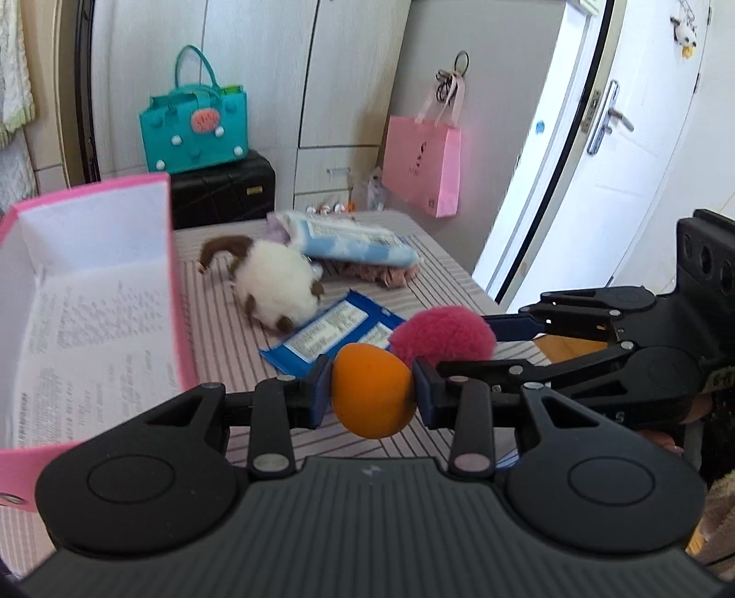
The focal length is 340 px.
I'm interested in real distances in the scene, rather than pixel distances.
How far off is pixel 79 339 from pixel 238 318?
0.576ft

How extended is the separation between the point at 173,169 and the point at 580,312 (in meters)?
0.97

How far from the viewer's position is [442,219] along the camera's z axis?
1061mm

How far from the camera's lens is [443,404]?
0.340 feet

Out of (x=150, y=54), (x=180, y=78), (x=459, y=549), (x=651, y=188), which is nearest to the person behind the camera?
(x=459, y=549)

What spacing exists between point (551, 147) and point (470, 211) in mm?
307

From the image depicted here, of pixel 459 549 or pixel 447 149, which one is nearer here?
pixel 459 549

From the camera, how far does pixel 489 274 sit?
1006 millimetres

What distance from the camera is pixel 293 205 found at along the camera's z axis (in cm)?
130.9

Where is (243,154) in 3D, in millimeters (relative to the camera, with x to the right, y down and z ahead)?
(-365, -375, 899)

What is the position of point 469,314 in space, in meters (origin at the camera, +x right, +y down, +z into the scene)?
(0.061, 0.019, 0.202)

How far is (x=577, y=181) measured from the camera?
0.79 metres

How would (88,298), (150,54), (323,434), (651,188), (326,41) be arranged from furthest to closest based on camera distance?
1. (651,188)
2. (326,41)
3. (150,54)
4. (88,298)
5. (323,434)

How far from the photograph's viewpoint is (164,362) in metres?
0.26

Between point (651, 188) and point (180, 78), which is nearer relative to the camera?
point (180, 78)

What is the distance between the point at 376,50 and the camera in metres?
1.03

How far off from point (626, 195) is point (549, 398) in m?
1.28

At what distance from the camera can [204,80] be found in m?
0.82

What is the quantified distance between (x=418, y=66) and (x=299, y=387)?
4.085 feet

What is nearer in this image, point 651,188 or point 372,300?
point 372,300

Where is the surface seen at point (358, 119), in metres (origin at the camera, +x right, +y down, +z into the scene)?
(-0.042, -0.617, 1.192)

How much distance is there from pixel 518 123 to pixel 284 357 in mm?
784

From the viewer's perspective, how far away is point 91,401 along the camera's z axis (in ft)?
0.67
